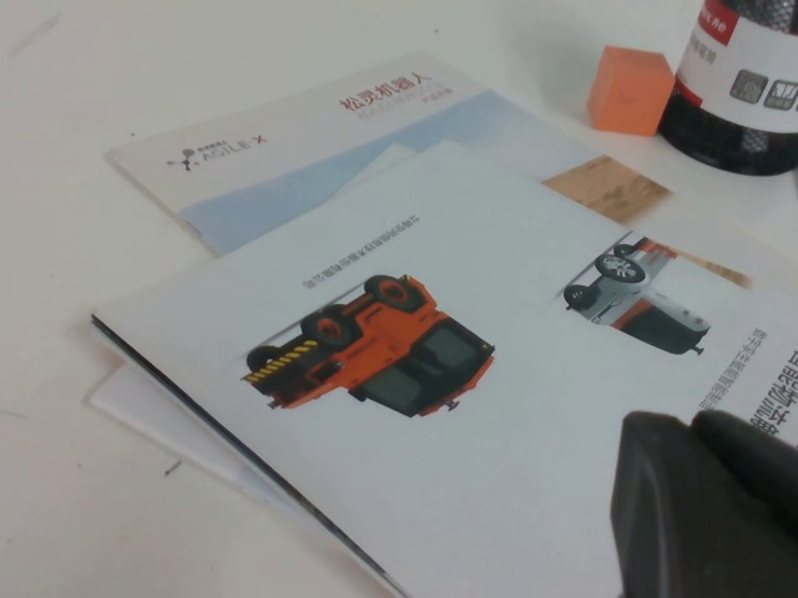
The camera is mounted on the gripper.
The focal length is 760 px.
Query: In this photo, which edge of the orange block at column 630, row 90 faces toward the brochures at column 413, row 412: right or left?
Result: Left.
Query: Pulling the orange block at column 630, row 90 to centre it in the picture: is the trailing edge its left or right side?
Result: Right.
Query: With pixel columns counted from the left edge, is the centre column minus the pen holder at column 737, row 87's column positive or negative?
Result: Negative.
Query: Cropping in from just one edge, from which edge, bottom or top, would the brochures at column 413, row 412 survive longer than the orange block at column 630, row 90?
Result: Top.
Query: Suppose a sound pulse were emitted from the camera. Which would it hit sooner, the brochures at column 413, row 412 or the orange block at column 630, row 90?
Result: The brochures.
